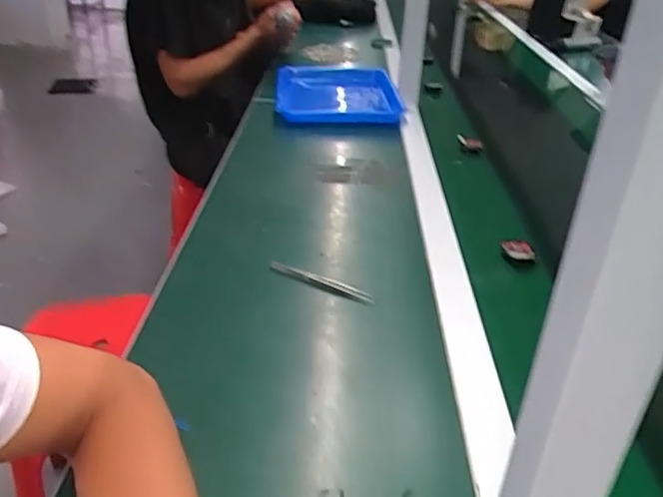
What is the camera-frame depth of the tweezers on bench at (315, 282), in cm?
64.0
